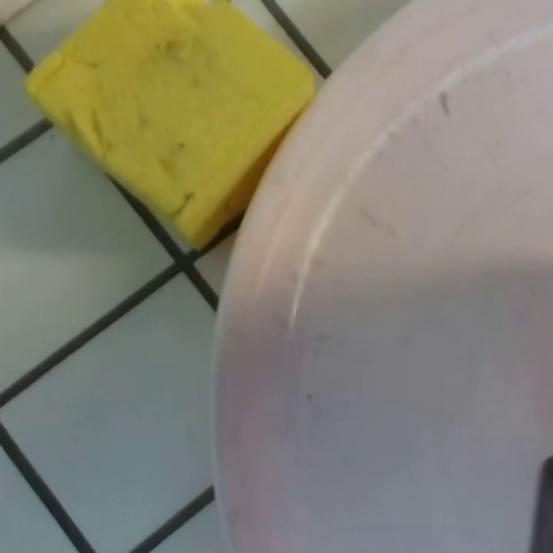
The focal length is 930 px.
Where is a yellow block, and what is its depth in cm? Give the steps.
Location: (178, 101)
Edges: (94, 14), (264, 171)
Apparent size = sqrt((264 - 94)**2 + (171 - 14)**2) = 231 px
Actual size ~ 4.3 cm
Depth = focal length * actual size / apparent size = 930 * 4.3 / 231 = 17.3 cm
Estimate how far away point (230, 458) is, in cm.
17.2
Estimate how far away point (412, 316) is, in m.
0.183
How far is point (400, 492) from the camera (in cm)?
17.7
